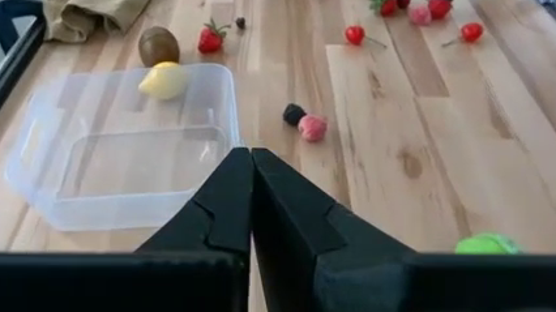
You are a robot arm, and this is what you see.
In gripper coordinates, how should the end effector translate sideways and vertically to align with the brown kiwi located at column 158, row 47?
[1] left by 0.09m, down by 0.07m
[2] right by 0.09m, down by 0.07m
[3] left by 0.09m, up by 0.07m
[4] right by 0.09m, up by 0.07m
[1] left by 0.09m, down by 0.07m
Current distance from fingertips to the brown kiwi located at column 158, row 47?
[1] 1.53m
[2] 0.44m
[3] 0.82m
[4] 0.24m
[2] 0.44m
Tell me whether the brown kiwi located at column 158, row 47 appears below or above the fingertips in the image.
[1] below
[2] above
[2] above
